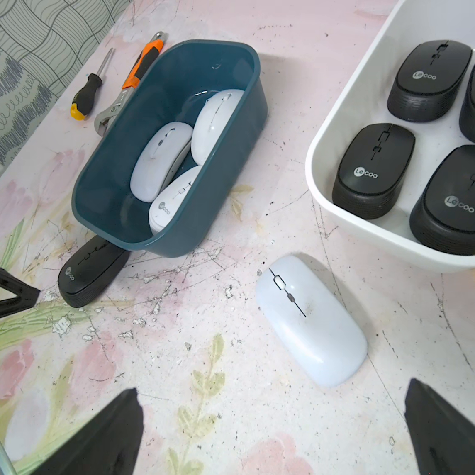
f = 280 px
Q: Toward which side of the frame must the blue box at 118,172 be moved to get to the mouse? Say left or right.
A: right
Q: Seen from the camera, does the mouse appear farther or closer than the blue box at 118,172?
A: closer
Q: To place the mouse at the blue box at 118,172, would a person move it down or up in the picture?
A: up
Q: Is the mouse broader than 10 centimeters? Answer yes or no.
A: no
